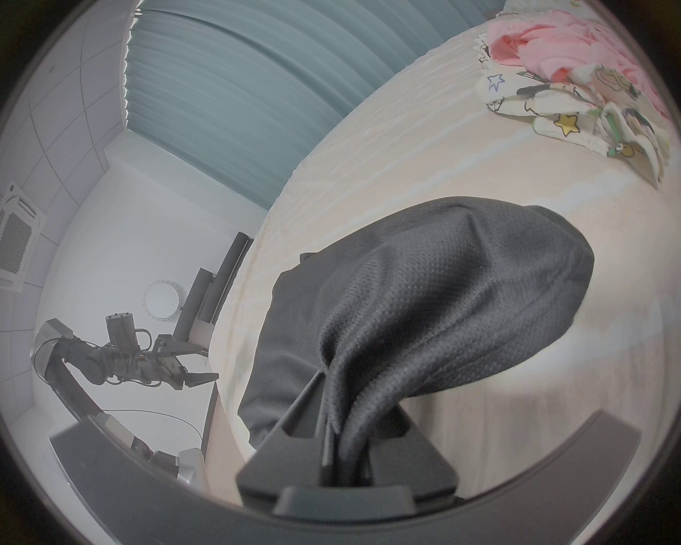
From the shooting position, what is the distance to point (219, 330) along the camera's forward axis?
0.634 meters

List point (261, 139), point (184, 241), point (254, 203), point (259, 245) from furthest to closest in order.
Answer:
point (254, 203)
point (184, 241)
point (261, 139)
point (259, 245)

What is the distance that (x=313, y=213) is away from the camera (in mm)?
367

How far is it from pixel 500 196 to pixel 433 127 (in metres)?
0.161

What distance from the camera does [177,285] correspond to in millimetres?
1737

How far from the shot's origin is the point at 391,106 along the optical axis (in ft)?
1.158

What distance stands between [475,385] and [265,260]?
53.7 centimetres

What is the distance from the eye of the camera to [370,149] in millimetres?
303

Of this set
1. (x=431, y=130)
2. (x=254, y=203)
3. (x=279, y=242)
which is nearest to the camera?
(x=431, y=130)

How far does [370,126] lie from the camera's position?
1.241 feet

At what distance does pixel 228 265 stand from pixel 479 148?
7.988 ft

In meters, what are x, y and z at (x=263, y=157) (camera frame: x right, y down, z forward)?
(-0.780, -1.183, 1.619)

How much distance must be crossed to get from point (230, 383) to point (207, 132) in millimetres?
2279

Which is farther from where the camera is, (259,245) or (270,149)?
(270,149)

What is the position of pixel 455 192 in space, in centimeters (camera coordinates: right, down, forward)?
(9.1, -6.4, 12.4)

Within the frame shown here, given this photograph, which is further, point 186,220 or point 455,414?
point 186,220

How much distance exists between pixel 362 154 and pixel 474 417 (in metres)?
0.399

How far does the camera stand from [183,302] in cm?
177.5

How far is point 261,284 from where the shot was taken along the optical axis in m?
0.433

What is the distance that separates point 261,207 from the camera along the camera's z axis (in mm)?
2326

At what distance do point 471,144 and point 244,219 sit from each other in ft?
8.313

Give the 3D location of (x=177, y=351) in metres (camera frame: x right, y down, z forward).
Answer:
(-0.262, 0.127, 0.223)

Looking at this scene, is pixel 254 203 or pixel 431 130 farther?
pixel 254 203
